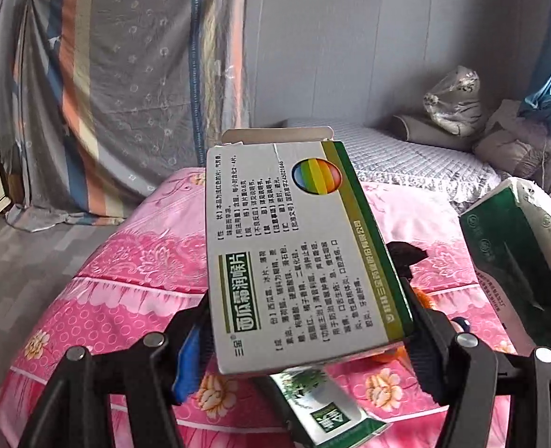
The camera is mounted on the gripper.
(1) Distance of point (111, 120) from the lens?
A: 2.54 m B: 8.53 m C: 1.38 m D: 4.65 m
Solution: C
(2) What distance separates point (115, 222) from the camera?
A: 1.58 m B: 2.68 m
Solution: A
(3) How far apart, point to point, are point (115, 222) and point (139, 56)?
A: 0.96 m B: 0.29 m C: 0.53 m D: 1.75 m
Solution: A
(4) Estimate the true distance between point (226, 186) and point (111, 120).
A: 1.67 m B: 0.78 m
Solution: A
